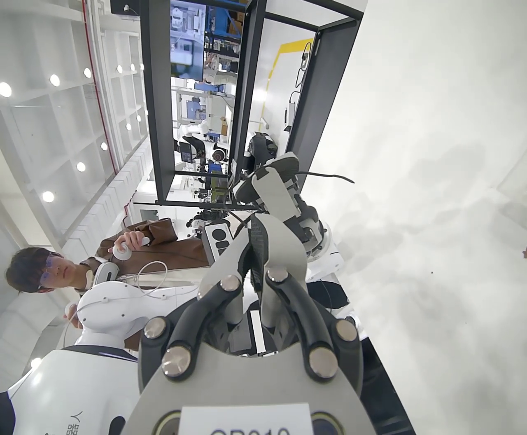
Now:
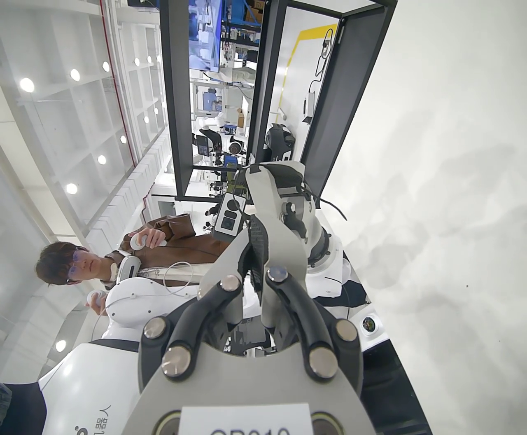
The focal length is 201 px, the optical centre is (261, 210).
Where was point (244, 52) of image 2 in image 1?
[227, 63]
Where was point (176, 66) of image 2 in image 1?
[157, 73]
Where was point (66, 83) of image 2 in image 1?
[46, 88]
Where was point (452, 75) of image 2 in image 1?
[410, 80]
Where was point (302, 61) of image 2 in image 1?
[283, 72]
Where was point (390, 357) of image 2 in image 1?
[370, 355]
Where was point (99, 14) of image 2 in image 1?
[82, 21]
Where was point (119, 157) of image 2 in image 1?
[99, 165]
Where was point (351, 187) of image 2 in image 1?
[325, 189]
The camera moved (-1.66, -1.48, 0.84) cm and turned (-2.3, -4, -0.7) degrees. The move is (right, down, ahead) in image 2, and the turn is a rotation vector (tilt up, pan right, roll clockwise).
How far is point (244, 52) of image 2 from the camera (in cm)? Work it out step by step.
Match in image 1: (227, 63)
Lens distortion: too large to triangulate
Depth by eye ~ 253.0 cm
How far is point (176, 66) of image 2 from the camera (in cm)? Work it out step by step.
Match in image 1: (157, 73)
Lens distortion: too large to triangulate
Depth by eye ~ 62.2 cm
